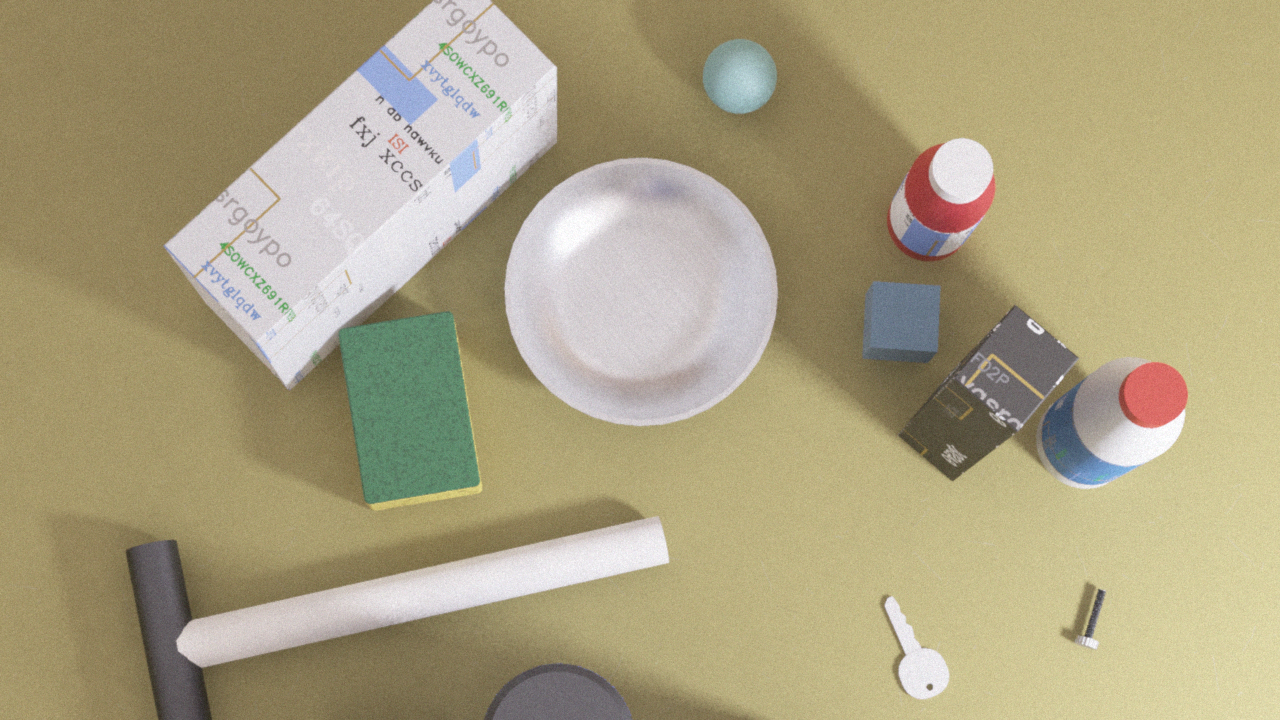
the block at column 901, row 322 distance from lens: 1.31 m
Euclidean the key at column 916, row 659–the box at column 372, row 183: 0.38 m
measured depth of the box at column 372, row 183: 1.20 m
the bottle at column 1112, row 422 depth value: 1.20 m
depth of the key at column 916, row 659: 1.31 m
